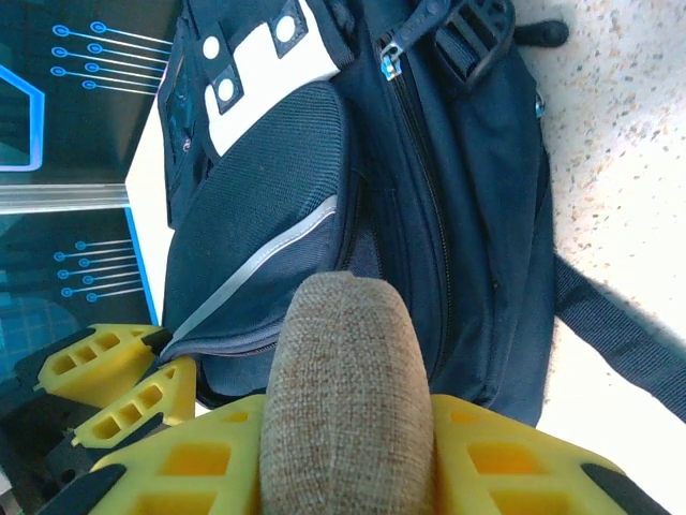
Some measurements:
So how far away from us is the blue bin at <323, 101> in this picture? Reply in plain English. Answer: I don't see a blue bin.
Guess how far the zipper at <391, 64> is from the lens. Reply in plain English. Answer: Maybe 19.9cm.
